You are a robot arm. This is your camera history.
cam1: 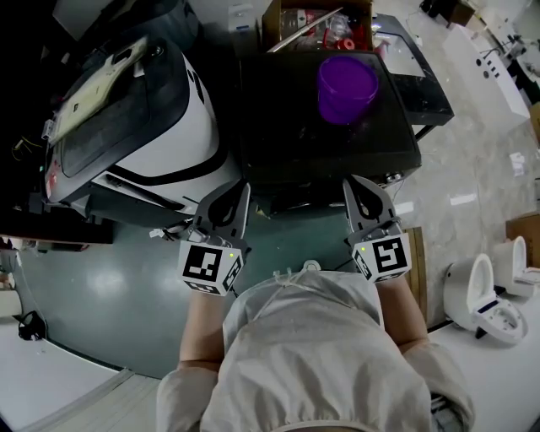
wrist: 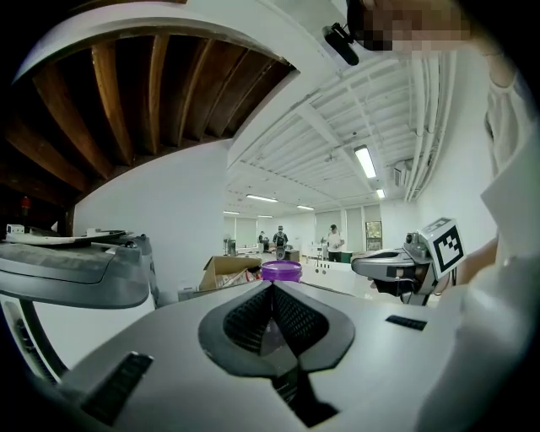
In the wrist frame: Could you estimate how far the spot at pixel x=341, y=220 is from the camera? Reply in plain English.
Approximately 15.7ft.
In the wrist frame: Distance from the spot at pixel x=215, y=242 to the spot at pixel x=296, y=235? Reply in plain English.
14.6ft or so.
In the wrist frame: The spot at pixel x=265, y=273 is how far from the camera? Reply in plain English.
1.4ft, roughly.
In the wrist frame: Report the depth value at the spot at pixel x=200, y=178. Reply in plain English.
4.6ft from the camera.
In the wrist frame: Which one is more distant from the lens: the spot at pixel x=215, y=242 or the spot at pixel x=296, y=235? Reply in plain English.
Looks like the spot at pixel x=296, y=235.
